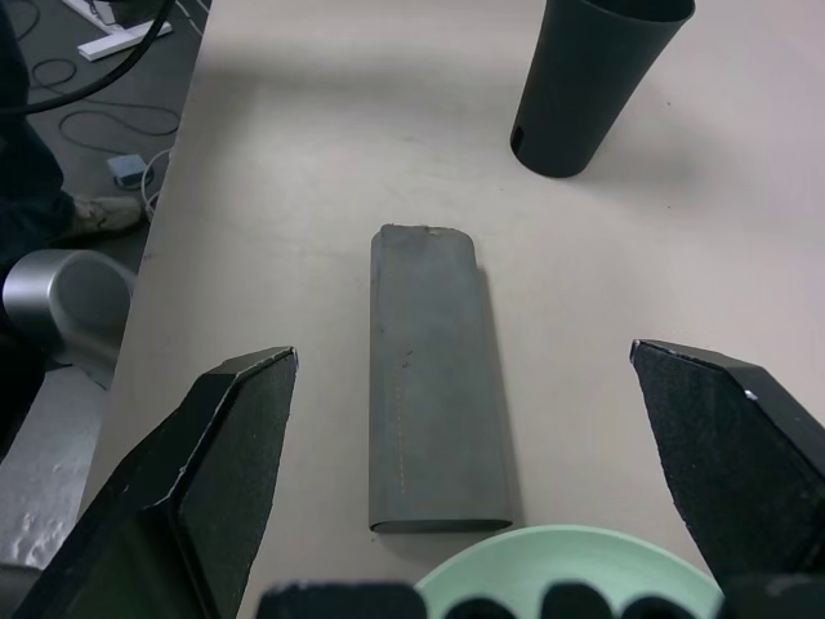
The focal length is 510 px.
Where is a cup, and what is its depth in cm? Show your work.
Location: (585, 80)
Edges: (539, 34), (630, 97)
Size in the image = sqrt((630 - 539)**2 + (97 - 34)**2) = 111 px
Real size ~ 6.4 cm
Distance from the camera = focal length * real size / size in the image = 510 * 6.4 / 111 = 29.4 cm
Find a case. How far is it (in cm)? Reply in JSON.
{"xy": [433, 375], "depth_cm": 22.1}
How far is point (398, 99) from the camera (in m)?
0.343
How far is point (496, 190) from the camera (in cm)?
30.7
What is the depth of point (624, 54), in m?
0.261
